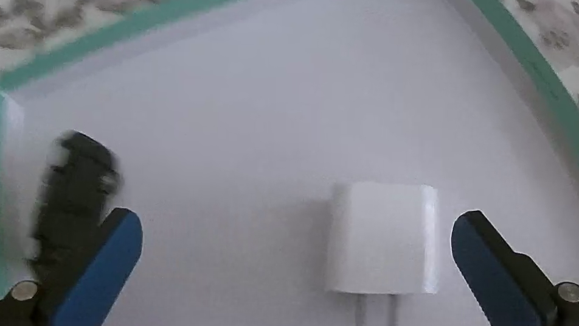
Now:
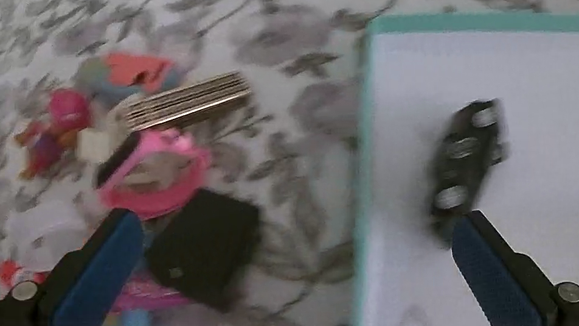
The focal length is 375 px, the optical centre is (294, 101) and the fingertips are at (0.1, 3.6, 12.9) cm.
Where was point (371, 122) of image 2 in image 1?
out of view
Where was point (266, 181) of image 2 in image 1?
out of view
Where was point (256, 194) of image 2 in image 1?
out of view
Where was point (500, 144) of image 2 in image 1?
[112, 172]
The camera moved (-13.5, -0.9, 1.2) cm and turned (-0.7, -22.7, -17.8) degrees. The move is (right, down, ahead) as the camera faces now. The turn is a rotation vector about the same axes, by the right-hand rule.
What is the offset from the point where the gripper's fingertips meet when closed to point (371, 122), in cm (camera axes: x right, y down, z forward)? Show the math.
Match in image 1: out of view, so can't triangulate
Estimated depth ~ 19.0 cm
Right of the camera = (x - centre x) * depth / focal length = (371 - 294) * 19.0 / 375 = 3.9 cm
Down from the camera = (y - centre y) * depth / focal length = (122 - 101) * 19.0 / 375 = 1.1 cm
Offset = (right, down, depth) - fingertips = (3.9, 1.1, 19.0) - (0.1, 3.6, 12.9) = (3.8, -2.5, 6.1) cm
Is that point where the fingertips would close? no
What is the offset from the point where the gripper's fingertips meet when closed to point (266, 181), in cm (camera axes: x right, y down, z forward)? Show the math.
Match in image 1: out of view, so can't triangulate
Estimated depth ~ 20.8 cm
Right of the camera = (x - centre x) * depth / focal length = (266 - 294) * 20.8 / 375 = -1.6 cm
Down from the camera = (y - centre y) * depth / focal length = (181 - 101) * 20.8 / 375 = 4.4 cm
Offset = (right, down, depth) - fingertips = (-1.6, 4.4, 20.8) - (0.1, 3.6, 12.9) = (-1.7, 0.8, 7.9) cm
Is that point where the fingertips would close? no
